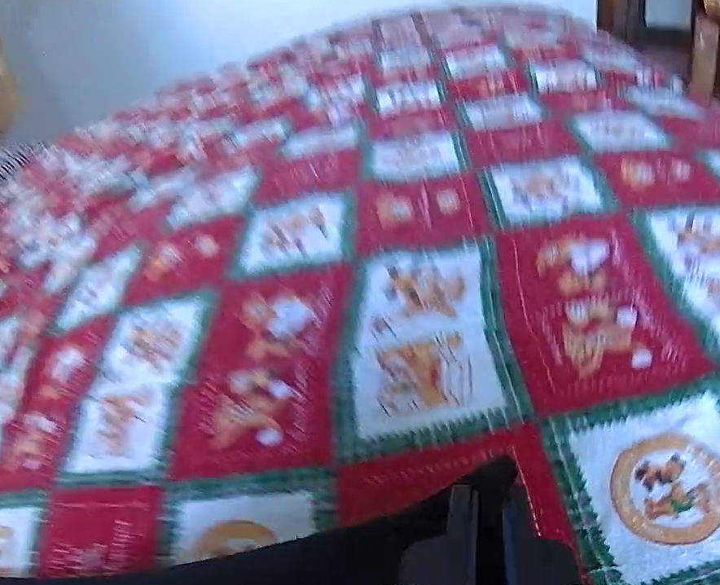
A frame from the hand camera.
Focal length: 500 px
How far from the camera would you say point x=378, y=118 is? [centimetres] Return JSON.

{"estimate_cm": 53.8}

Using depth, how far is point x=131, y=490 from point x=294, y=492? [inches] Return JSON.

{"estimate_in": 4.0}

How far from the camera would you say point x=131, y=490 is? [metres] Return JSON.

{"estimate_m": 0.243}

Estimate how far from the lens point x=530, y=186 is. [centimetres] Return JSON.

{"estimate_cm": 36.4}

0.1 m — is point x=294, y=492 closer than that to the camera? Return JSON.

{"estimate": false}

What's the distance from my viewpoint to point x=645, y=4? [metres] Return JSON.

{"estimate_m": 2.870}

